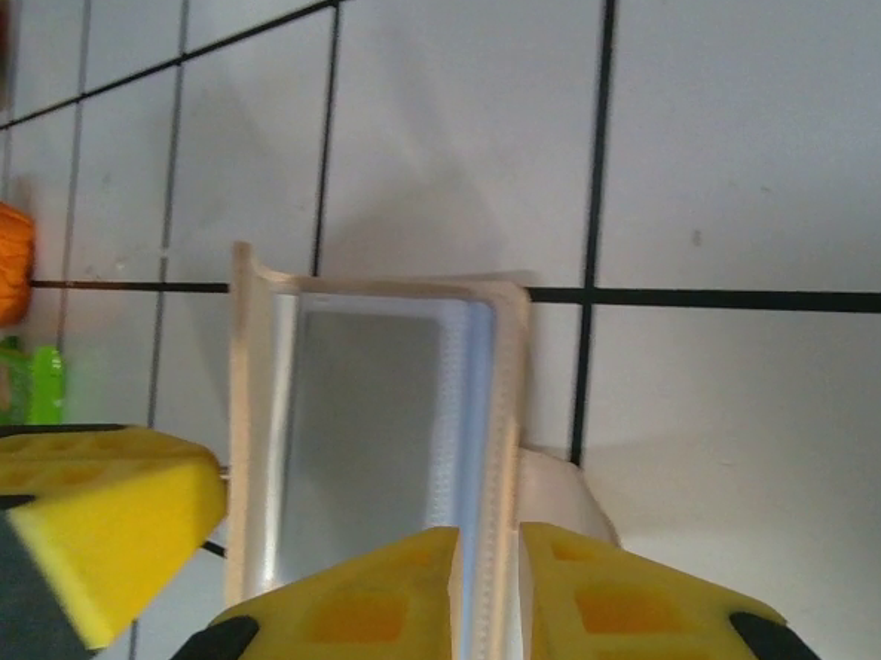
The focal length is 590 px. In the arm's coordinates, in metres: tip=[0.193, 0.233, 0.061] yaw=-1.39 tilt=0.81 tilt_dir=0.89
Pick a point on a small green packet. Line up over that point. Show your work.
Small green packet: pixel (31, 378)
Spot straight below the gripper: (615, 508)
Offset right in the picture: about -0.295 m
Offset up in the picture: about 0.045 m
Picture right, in the arm's axes = (cos(yaw), sin(yaw)) = (cos(-1.39), sin(-1.39)) = (0.180, -0.984)
Picture up, in the arm's axes = (-sin(yaw), cos(yaw)) = (0.984, 0.180)
Move = offset right * picture right + offset up * picture up = -0.295 * (0.180, -0.984) + 0.045 * (0.984, 0.180) = (-0.009, 0.298) m
New position = tip + move = (0.193, 0.233) + (-0.009, 0.298) = (0.184, 0.531) m
Length of the move = sqrt((-0.009)^2 + 0.298^2) = 0.298 m
Lined up to begin with (within 0.02 m)? 0.298 >= 0.02, so no
